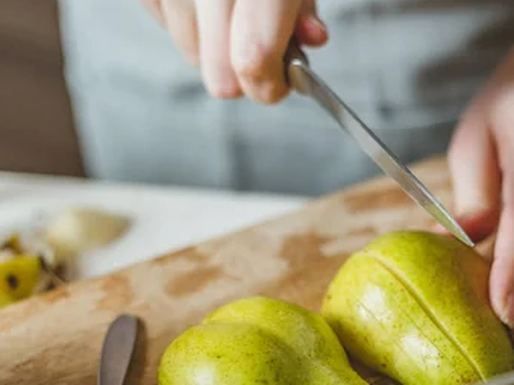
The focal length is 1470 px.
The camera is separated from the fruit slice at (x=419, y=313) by 0.653 m.
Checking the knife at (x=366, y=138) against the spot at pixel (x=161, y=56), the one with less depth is the knife at (x=366, y=138).
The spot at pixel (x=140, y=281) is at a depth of 0.747 m.
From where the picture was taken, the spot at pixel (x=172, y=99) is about 0.911 m away.
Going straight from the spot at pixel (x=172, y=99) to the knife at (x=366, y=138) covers 0.275 m.
